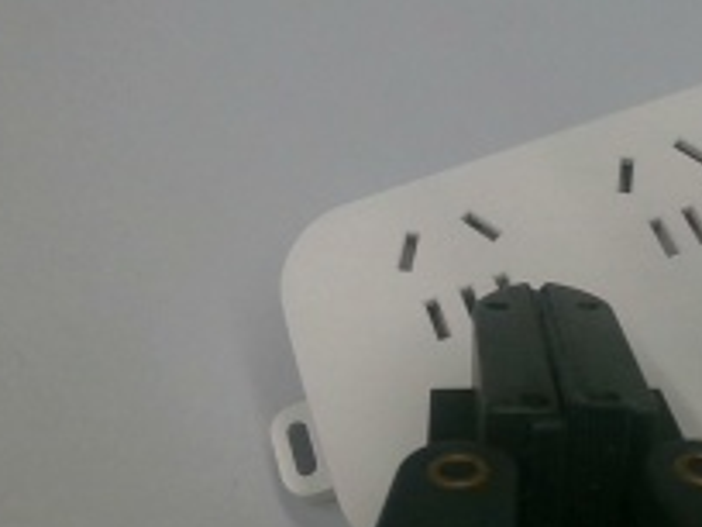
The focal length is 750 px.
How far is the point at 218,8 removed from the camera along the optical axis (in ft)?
0.71

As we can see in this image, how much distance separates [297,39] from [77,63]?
60mm

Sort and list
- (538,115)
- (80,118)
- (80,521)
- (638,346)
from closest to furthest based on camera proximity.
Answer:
(638,346) → (80,521) → (538,115) → (80,118)

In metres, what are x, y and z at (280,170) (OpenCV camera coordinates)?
(-0.016, -0.022, 0.186)

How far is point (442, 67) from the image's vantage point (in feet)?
0.63

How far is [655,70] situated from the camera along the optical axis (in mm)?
181

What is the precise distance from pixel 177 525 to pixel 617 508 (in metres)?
0.10

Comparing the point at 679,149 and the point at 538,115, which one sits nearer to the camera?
the point at 679,149

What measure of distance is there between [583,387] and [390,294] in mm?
59

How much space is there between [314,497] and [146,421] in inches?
1.65

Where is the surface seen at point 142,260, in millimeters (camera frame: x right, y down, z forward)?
(-47, -1, 180)

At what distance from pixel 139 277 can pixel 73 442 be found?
0.04 metres

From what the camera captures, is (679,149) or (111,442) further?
(111,442)

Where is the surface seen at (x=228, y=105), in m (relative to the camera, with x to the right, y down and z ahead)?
(-0.030, -0.040, 0.199)

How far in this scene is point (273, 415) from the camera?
0.16 metres

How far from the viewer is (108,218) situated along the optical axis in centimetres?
18.8

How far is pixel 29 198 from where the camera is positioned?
19.5cm

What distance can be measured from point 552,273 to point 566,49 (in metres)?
0.09

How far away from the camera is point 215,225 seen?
18.2cm

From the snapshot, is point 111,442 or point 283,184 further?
point 283,184

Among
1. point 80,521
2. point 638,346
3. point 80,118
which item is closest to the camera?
point 638,346

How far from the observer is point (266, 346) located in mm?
164

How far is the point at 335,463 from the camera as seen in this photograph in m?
0.12
